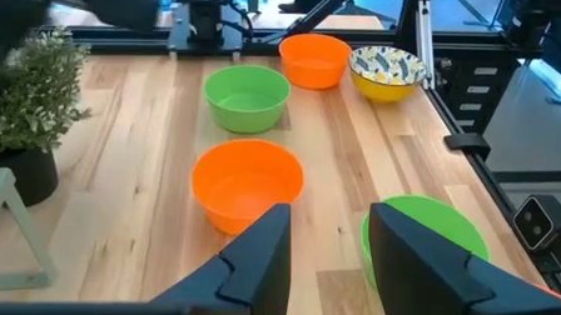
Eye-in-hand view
Question: depth of the surface at (x=358, y=111)
I need it in centimetres.
Answer: 61.0 cm

Question: I'm trying to figure out if the surface at (x=494, y=230) or the surface at (x=515, y=155) is closer to the camera. Which?
Answer: the surface at (x=494, y=230)

Question: Judge whether the surface at (x=1, y=125) lies more than 17 cm away from the camera.
Answer: yes

Question: How far into the scene is the surface at (x=130, y=95), counting from the camera (centimetres)?
Answer: 61.5 cm

Question: How much distance separates the camera from the surface at (x=344, y=54) (centimetres)?
Answer: 67.2 cm

Question: Please report the distance between the lens and the surface at (x=386, y=43). I need it in centimetres.
Answer: 76.7 cm

